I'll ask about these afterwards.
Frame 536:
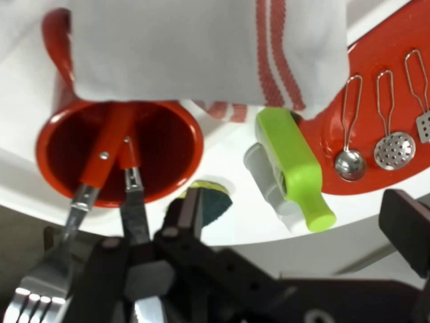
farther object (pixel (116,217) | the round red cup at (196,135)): Pixel (116,217)
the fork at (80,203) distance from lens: 189 millimetres
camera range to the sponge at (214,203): 351 millimetres
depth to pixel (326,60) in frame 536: 160 millimetres
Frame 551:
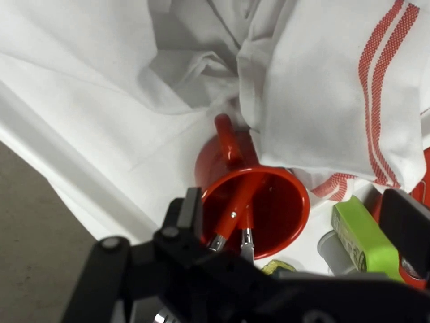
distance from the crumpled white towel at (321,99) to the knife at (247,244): 128 millimetres
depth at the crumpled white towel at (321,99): 211 millimetres
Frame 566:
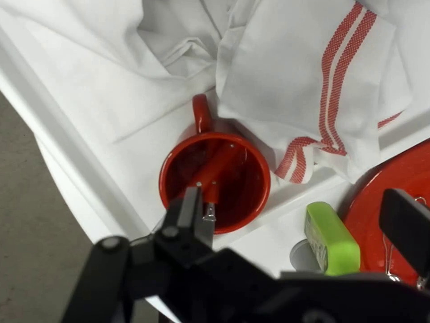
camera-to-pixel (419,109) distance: 330 millimetres
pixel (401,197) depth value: 144 millimetres
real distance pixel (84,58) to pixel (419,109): 332 millimetres
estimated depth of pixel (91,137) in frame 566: 339 millimetres
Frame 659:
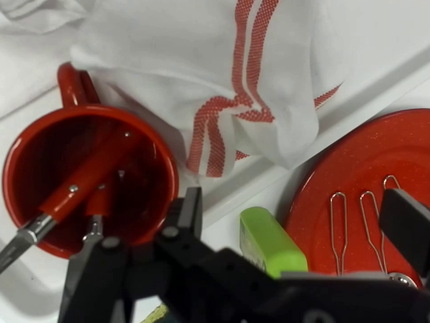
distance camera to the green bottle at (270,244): 234 millimetres
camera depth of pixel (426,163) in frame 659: 315 millimetres
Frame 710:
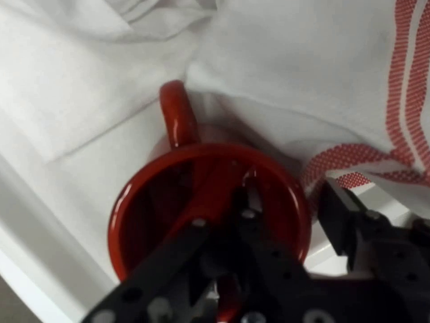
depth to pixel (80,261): 237 millimetres
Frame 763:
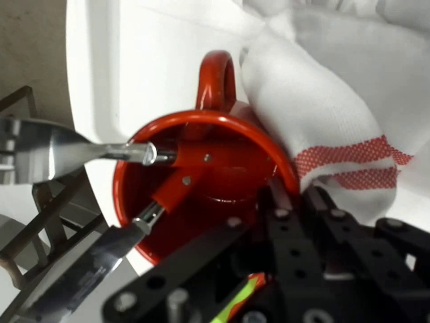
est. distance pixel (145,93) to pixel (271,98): 180 millimetres
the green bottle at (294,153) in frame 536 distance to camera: 252 millimetres
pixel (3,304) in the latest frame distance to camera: 1181 millimetres
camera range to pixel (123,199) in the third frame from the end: 239 millimetres
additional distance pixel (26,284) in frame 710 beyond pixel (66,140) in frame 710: 40 millimetres
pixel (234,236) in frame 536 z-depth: 454 millimetres
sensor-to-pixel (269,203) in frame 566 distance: 339 millimetres
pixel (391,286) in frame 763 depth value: 83 millimetres
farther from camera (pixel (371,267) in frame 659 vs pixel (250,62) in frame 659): Pixel (371,267) in frame 659
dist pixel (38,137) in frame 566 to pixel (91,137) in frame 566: 47 millimetres
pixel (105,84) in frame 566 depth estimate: 312 millimetres
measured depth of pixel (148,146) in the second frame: 297 millimetres
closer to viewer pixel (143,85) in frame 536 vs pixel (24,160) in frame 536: Pixel (143,85) in frame 536
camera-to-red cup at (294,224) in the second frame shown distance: 261 millimetres
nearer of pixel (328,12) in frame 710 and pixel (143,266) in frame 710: Pixel (143,266) in frame 710
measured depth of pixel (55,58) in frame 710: 189 millimetres
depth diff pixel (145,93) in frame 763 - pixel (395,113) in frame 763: 111 millimetres
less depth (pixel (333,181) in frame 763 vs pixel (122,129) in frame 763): Pixel (333,181) in frame 763
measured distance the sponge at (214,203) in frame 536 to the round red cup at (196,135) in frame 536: 173 millimetres
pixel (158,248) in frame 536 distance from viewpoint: 112 millimetres
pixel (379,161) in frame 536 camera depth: 381 millimetres
